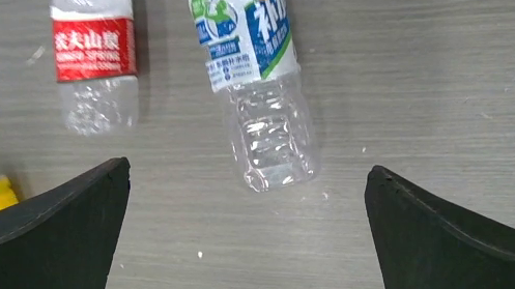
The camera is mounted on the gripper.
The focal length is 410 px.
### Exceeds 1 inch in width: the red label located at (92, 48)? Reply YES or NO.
YES.

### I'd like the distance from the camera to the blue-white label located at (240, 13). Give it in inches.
10.7 inches.

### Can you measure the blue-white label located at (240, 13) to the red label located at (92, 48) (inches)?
4.6 inches.

